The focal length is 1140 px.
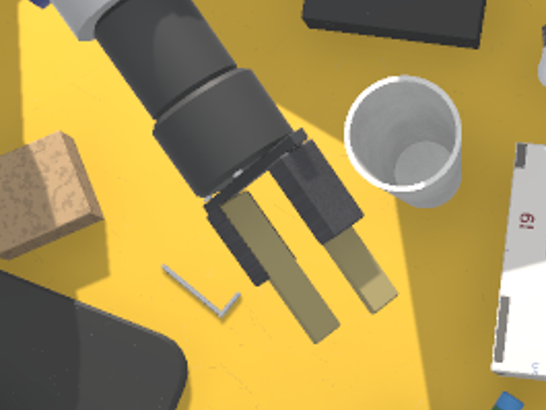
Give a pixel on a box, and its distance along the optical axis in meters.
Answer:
[33, 196], 0.772 meters

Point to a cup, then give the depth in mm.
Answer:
(406, 141), 726 mm

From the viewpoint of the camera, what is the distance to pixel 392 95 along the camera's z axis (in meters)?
0.659

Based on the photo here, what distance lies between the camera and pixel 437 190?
661mm

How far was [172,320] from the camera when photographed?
75.7 centimetres

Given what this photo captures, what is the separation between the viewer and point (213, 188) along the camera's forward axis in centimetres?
57.4

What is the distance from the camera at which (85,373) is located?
0.755 meters
